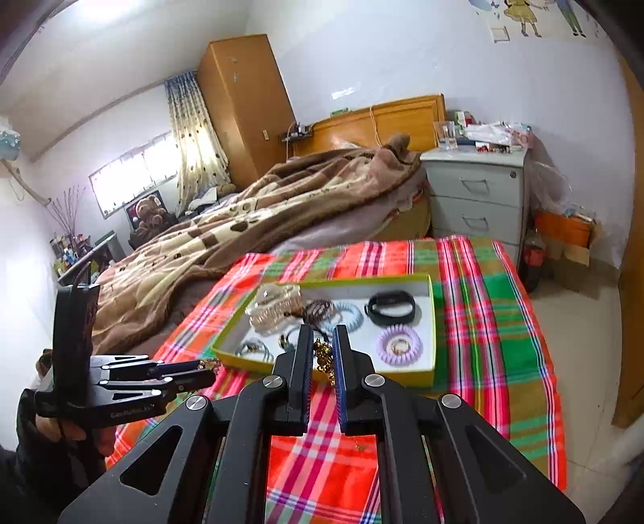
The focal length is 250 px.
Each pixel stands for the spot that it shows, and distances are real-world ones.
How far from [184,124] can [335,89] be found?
1668 mm

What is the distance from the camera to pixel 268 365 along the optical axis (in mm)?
266

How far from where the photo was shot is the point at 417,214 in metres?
0.918

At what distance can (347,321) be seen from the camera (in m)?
0.329

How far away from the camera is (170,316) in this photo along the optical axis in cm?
56.7

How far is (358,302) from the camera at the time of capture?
0.356 m

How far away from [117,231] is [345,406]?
2.923 meters

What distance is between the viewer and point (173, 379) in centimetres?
17.4

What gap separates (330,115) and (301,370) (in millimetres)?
2005

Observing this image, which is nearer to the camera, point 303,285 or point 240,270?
point 303,285

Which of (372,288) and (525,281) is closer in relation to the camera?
(372,288)

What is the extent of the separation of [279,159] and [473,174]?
5.741 feet

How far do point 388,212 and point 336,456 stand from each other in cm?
78.1

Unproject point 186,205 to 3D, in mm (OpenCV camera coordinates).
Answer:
(-1407, -687, 2277)

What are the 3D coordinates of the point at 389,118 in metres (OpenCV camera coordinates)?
(0.401, -0.887, 1.214)

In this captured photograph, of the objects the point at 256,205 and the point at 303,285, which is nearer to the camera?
the point at 303,285

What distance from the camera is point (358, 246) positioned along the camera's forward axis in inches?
18.66

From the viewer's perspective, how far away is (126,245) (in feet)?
6.728

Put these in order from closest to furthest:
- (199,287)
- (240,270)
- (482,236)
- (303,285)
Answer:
(303,285), (240,270), (199,287), (482,236)

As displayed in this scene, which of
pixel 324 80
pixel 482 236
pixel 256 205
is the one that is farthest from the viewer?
pixel 324 80

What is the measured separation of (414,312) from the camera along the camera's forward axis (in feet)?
0.951

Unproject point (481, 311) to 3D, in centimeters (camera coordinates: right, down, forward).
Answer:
(20.3, 5.1, 26.1)

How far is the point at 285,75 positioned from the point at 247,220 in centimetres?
178.9
